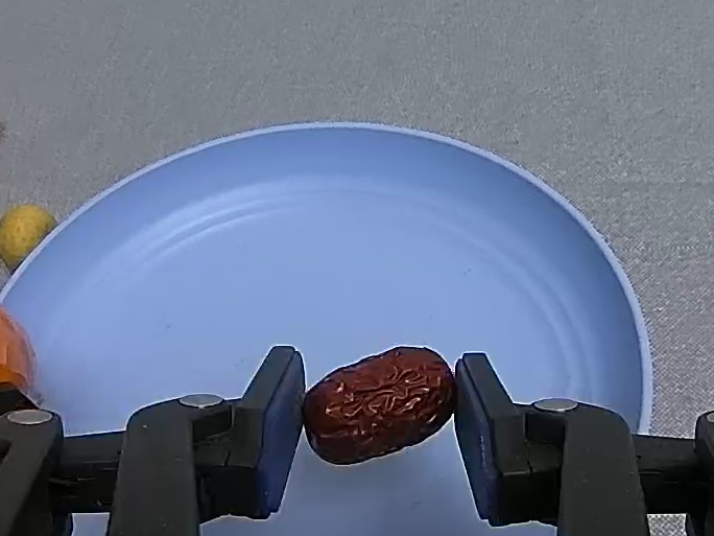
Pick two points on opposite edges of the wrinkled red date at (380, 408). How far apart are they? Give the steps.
Real span ≈ 1.8 cm
Opposite edges: (364, 359), (395, 451)
Span in the image = √((395 − 364)² + (451 − 359)²) = 97 px
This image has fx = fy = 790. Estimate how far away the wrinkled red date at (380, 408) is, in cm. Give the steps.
Depth = focal length × real span ÷ span in the image = 790 × 1.8 ÷ 97 = 14.7 cm
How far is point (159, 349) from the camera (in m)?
0.24
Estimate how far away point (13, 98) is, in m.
0.37
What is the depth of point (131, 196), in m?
0.27
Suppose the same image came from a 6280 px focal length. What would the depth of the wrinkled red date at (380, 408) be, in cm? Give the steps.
Depth = focal length × real span ÷ span in the image = 6280 × 1.8 ÷ 97 = 116.5 cm
